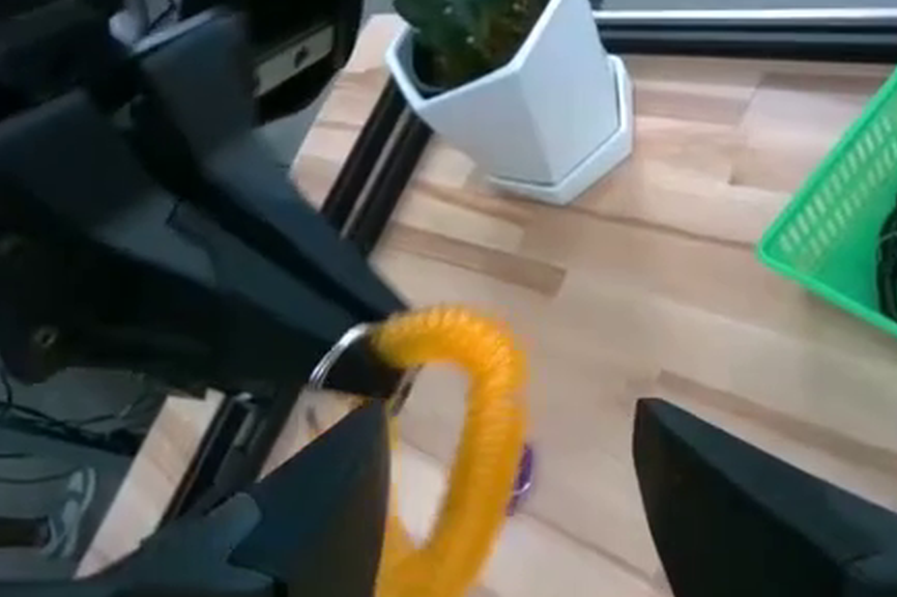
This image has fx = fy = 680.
To make the orange coil at (463, 450) as far from the camera as the plant at (514, 57), which way would the orange coil at (463, 450) need to move, toward the camera or away from the camera?
Away from the camera.

If the camera may only move in a straight line, which of the orange coil at (463, 450) or the plant at (514, 57) is the longer trip to bump?
The plant.

Which of the orange coil at (463, 450) or the plant at (514, 57) leaves more empty space between itself and the top of the image?
The orange coil.

